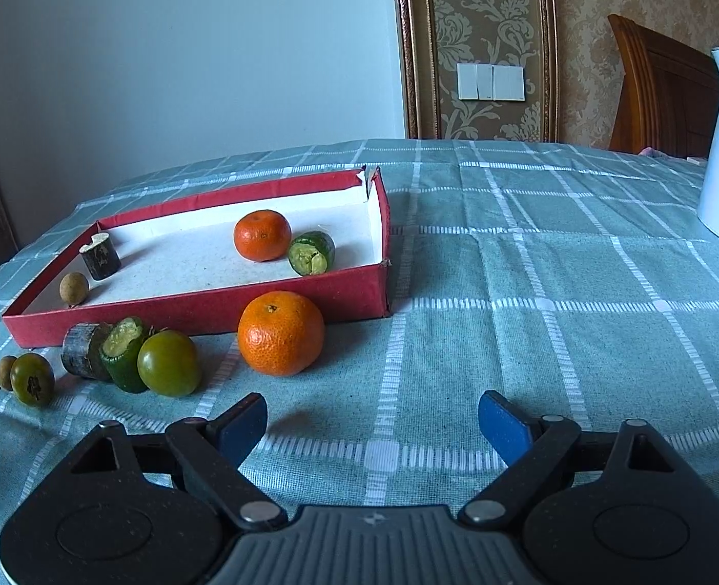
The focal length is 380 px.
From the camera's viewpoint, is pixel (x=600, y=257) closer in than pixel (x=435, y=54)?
yes

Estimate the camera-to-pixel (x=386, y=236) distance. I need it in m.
0.235

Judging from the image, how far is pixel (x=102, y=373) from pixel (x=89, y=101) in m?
0.954

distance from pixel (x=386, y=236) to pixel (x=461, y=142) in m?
0.450

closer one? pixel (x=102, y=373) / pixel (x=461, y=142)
pixel (x=102, y=373)

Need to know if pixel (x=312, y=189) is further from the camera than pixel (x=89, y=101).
no

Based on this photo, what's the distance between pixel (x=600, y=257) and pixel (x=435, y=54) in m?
0.688

